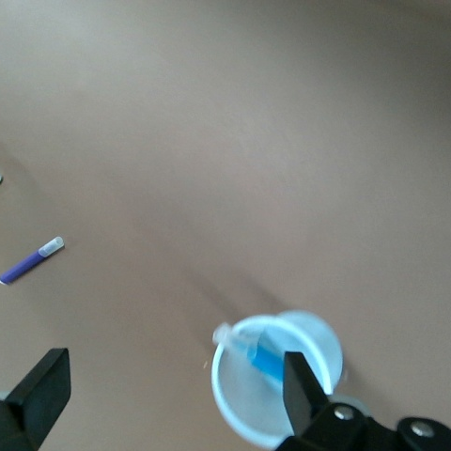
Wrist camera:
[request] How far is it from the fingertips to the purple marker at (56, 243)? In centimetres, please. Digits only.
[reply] 39.0
